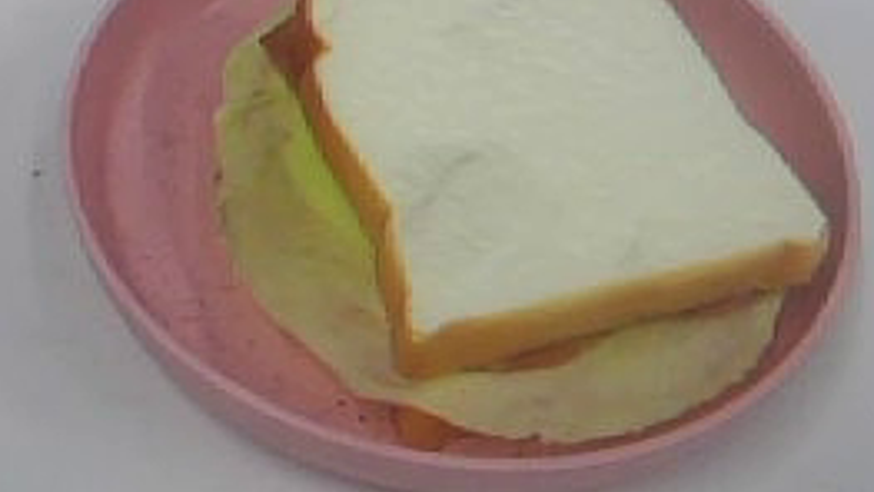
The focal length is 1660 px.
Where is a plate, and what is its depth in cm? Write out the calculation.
Pixel: (154, 177)
Opposite edges: (68, 187), (855, 187)
Apparent span = 855 - 68 = 787 px
Physical span ≈ 20.3 cm
Depth = focal length · physical span / apparent span = 1660 · 20.3 / 787 = 42.8 cm
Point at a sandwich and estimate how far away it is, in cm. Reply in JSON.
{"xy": [536, 141], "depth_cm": 41.0}
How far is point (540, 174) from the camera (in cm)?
40.3
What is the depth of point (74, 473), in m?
0.40
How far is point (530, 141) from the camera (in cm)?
41.0
